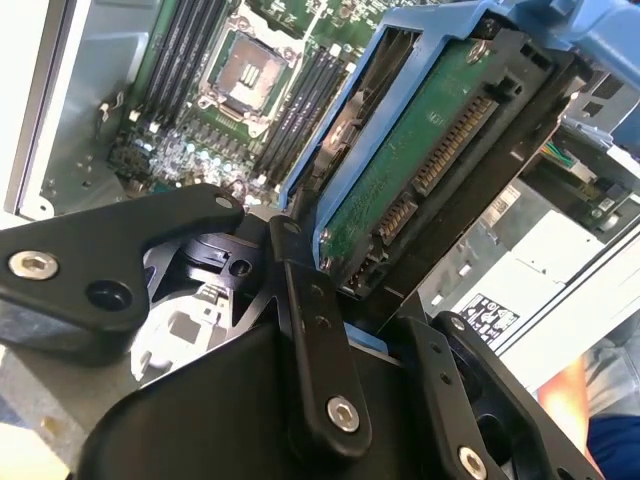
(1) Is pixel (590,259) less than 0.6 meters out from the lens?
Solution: Yes
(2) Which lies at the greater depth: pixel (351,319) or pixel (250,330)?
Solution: pixel (351,319)
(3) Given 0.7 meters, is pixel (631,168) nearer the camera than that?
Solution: Yes
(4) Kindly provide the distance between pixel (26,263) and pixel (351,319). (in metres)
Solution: 0.076
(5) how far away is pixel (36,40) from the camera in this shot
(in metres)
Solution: 0.234
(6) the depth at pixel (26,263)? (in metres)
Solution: 0.065
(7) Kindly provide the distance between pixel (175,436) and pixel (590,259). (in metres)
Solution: 0.347
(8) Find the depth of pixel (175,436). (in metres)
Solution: 0.058
